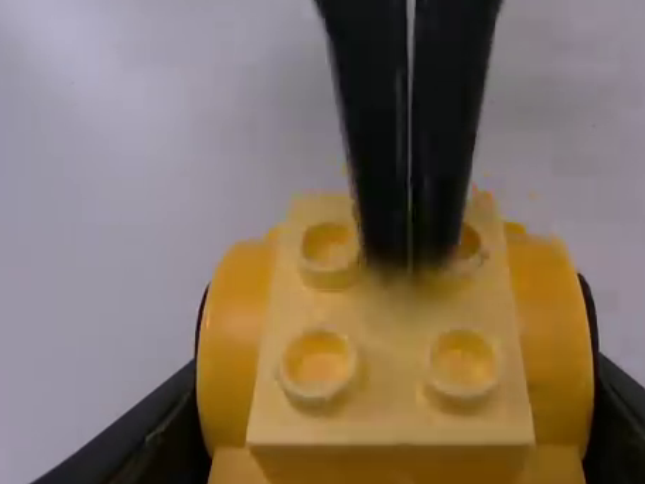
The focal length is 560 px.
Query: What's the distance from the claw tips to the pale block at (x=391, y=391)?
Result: 0.032 meters.
